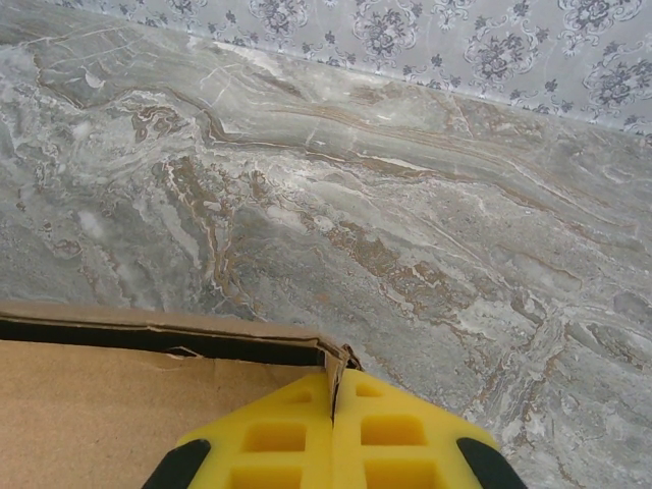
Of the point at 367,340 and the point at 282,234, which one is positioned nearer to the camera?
the point at 367,340

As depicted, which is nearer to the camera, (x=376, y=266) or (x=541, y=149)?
(x=376, y=266)

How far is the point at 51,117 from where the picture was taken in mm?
377

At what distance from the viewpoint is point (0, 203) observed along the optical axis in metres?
0.33

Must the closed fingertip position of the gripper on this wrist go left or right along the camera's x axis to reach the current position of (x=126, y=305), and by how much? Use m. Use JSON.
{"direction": "left", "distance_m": 0.145}

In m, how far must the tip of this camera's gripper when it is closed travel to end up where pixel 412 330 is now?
0.20

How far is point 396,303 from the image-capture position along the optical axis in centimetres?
29.1

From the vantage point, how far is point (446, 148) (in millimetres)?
369

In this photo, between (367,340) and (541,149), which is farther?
(541,149)

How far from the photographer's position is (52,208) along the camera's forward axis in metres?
0.33

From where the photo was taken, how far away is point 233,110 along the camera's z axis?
1.270 ft

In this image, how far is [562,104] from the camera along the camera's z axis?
40.5 centimetres

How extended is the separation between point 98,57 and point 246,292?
1.076 feet

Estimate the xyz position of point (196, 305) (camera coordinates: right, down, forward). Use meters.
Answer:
(-0.095, 0.043, 0.286)

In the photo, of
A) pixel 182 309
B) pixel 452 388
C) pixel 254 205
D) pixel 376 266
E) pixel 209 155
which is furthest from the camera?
pixel 209 155

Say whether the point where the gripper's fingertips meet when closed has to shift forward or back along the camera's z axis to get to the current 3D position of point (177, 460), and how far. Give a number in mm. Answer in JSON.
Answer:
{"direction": "back", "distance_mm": 34}

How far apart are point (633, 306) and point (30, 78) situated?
0.58 m

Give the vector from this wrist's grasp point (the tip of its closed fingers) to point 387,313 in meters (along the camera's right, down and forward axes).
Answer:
(0.042, 0.014, 0.194)

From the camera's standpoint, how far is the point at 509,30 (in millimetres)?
363

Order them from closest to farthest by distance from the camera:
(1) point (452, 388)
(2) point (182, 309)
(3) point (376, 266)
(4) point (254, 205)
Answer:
(1) point (452, 388)
(2) point (182, 309)
(3) point (376, 266)
(4) point (254, 205)

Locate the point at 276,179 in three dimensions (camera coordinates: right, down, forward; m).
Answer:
(-0.044, -0.057, 0.346)

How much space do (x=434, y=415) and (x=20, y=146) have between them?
1.412 feet

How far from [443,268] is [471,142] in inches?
5.55

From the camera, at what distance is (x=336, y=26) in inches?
16.18

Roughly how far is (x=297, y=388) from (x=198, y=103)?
14.64 inches

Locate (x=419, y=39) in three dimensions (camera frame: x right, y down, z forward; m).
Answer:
(0.092, -0.206, 0.396)

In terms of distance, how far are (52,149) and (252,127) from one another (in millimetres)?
181
